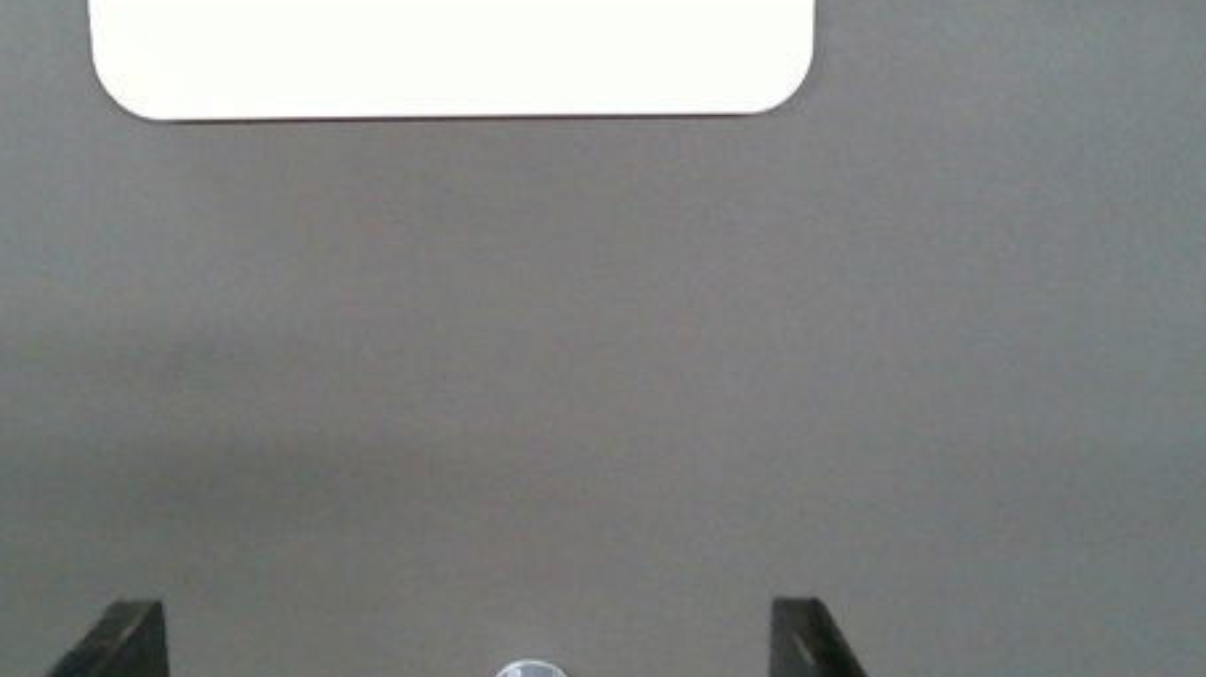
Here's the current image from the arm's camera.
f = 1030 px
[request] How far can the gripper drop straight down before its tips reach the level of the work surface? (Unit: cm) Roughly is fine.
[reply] around 41 centimeters
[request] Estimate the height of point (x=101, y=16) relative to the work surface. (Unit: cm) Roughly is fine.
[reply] around 0 centimeters
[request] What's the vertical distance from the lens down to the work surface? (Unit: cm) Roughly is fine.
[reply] around 56 centimeters
